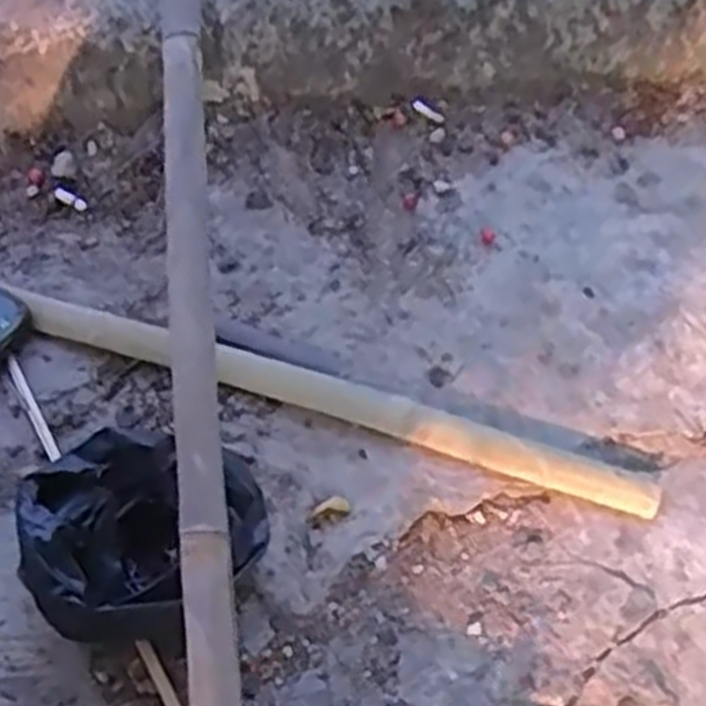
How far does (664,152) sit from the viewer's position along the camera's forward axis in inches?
46.62

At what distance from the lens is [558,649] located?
83.7cm

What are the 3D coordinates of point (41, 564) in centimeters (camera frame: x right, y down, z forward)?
(-22.4, 15.2, 71.2)

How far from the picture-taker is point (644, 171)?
1.163m

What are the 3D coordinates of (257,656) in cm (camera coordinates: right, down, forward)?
(-7.5, 23.8, 79.4)

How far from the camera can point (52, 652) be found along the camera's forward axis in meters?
0.764

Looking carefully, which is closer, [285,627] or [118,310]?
[285,627]

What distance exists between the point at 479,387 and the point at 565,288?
5.93 inches

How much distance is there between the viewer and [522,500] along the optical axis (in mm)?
915

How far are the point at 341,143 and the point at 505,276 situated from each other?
0.226m

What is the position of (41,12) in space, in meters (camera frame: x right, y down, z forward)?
(-0.322, -0.349, 1.062)

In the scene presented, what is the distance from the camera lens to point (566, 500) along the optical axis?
36.17 inches

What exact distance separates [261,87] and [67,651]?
2.079ft

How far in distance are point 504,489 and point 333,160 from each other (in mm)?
397

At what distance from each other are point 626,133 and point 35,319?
25.75 inches

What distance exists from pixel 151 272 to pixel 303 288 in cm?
14.7

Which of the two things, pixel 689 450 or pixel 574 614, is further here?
pixel 689 450

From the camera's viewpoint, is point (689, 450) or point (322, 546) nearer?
point (322, 546)

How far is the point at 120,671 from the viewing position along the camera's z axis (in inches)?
30.07

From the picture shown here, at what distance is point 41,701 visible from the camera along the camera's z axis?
74.1cm

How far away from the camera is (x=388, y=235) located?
105.9cm
